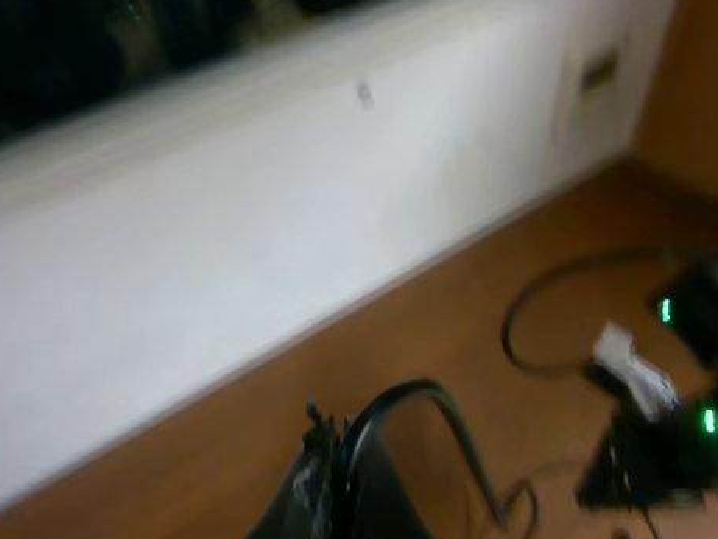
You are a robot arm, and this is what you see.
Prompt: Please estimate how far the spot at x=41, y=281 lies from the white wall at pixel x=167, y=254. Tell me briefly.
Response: Around 122 millimeters.

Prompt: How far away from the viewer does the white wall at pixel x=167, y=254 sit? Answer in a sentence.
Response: The depth is 552 millimeters.

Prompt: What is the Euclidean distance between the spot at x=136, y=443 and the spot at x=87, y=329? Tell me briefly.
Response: approx 202 millimeters

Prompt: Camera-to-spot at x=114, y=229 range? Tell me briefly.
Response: Roughly 501 millimeters.

